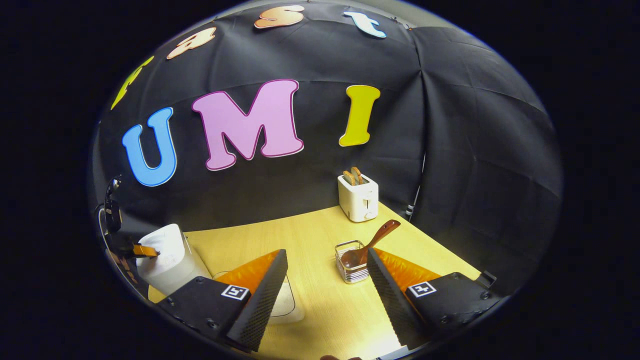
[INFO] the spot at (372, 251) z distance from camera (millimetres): 131
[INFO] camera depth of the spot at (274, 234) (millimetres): 605
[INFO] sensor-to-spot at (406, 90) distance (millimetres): 568
